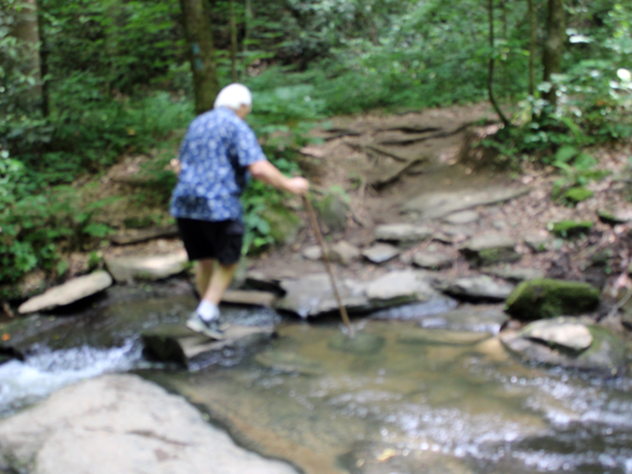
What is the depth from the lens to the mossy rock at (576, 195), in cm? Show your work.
Edge pixels: (564, 200), (588, 189)
Actual span across the line of sight ≈ 30.3 cm
Apparent span = √((588 − 564)² + (200 − 189)²) = 26 px
Focal length ≈ 490 px
Depth = focal length × actual span ÷ apparent span = 490 × 30.3 ÷ 26 = 571.0 cm
